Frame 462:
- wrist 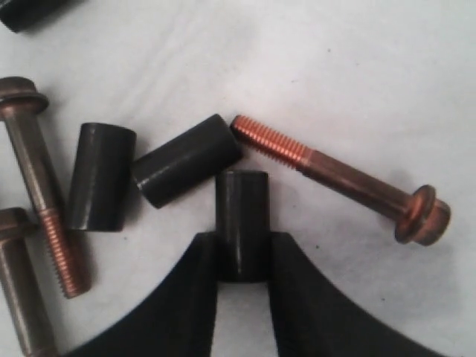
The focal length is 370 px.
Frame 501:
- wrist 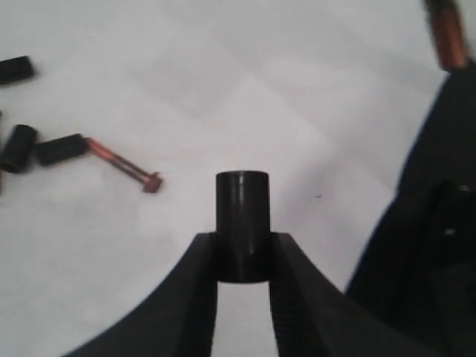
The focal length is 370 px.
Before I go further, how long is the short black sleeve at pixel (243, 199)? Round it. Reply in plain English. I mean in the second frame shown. I'd put the short black sleeve at pixel (243, 199) at 3 cm.
